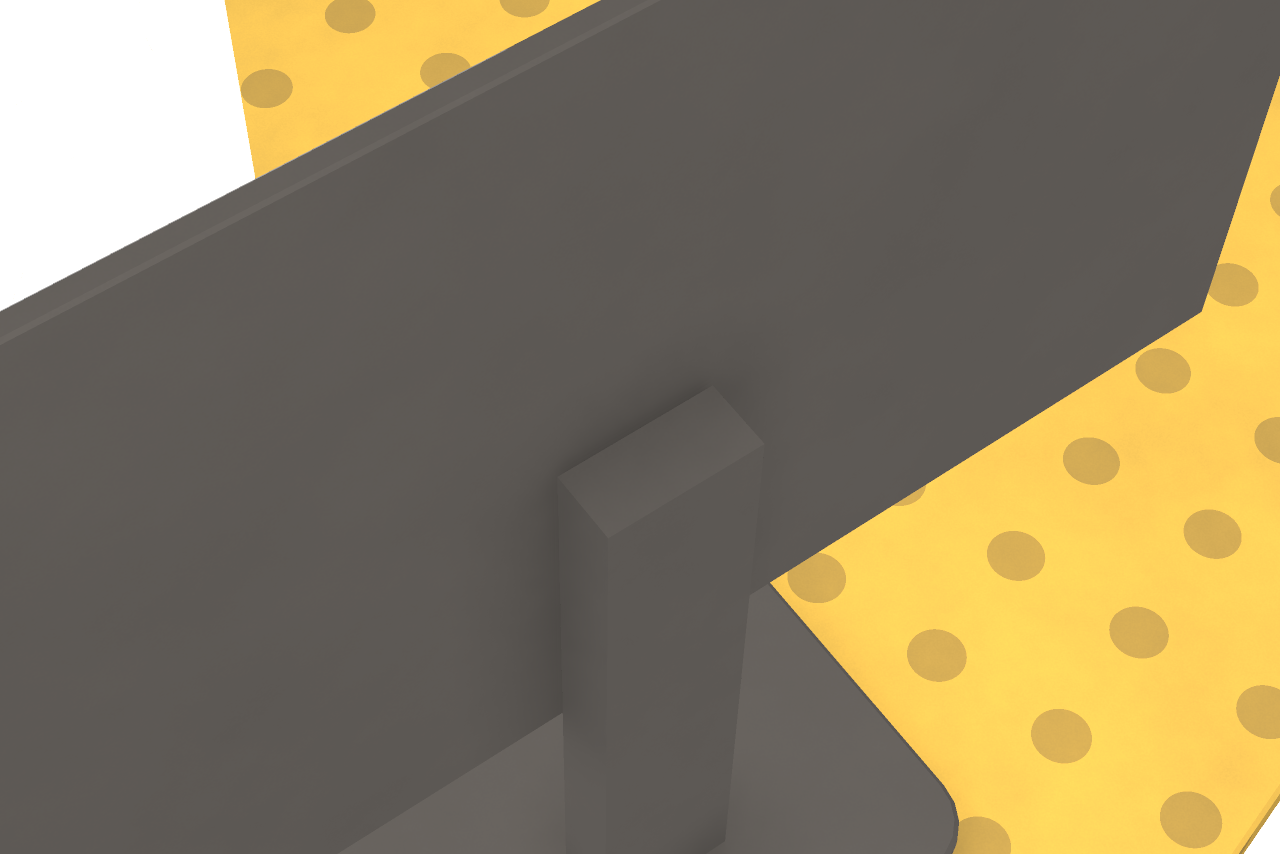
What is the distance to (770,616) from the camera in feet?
3.329

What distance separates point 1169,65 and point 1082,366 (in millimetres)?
158

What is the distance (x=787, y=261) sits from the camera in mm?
725

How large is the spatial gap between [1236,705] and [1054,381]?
7.13 inches

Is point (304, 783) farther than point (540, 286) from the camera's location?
Yes

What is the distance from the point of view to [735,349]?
743 millimetres

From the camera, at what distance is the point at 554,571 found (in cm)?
77.4

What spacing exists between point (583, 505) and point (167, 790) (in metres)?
0.142

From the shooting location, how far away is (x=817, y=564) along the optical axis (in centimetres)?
104.0

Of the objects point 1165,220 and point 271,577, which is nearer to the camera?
point 271,577

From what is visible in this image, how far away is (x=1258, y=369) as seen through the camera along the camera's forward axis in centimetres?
109.7

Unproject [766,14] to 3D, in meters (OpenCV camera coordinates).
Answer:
(0.031, -0.101, 0.628)

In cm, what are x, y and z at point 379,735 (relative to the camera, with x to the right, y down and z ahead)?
(-7.9, 9.4, 78.1)

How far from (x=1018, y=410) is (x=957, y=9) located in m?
0.254

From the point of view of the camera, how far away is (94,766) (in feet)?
2.259

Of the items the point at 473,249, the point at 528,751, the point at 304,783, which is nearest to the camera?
the point at 473,249

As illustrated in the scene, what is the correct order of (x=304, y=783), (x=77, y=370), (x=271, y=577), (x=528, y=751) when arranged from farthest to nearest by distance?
1. (x=528, y=751)
2. (x=304, y=783)
3. (x=271, y=577)
4. (x=77, y=370)

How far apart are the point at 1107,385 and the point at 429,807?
13.57 inches

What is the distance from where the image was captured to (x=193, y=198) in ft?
3.183

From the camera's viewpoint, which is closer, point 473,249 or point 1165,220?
point 473,249

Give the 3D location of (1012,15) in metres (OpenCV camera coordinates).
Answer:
(0.102, -0.113, 0.703)

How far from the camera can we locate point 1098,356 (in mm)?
918

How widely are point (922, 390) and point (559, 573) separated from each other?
5.78 inches
